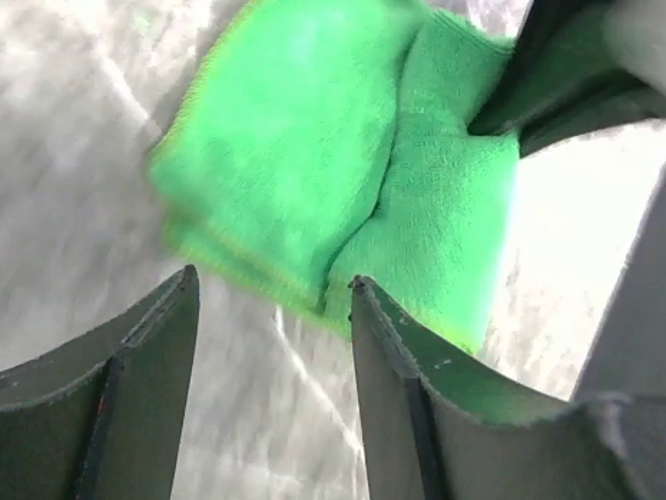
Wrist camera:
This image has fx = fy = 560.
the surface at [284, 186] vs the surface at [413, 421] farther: the surface at [284, 186]
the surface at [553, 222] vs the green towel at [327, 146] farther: the surface at [553, 222]
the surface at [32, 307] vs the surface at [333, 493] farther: the surface at [333, 493]
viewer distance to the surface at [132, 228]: 19.8 centimeters
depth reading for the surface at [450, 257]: 21.6 centimeters
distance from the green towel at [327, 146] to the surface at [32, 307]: 12.7 centimeters
